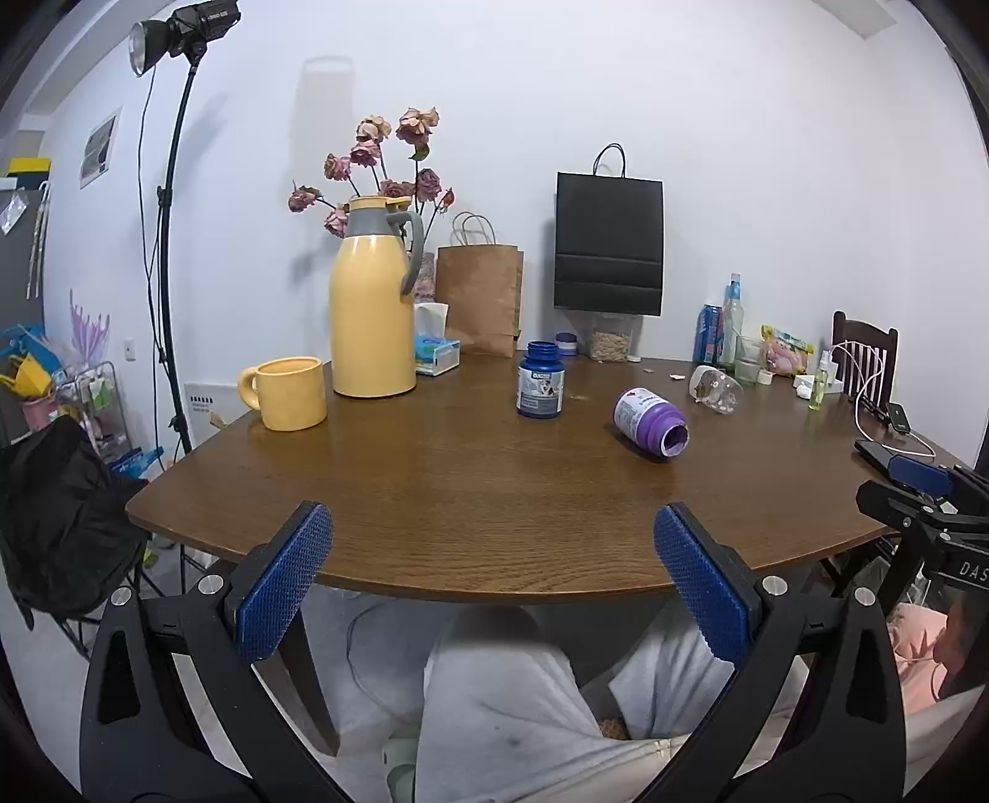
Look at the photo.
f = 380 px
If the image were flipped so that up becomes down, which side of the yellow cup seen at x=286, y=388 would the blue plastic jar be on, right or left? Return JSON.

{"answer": "right"}

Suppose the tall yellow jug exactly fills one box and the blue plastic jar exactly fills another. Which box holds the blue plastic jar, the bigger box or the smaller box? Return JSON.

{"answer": "the smaller box"}

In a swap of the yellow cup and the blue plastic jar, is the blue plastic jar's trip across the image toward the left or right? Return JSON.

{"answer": "left"}

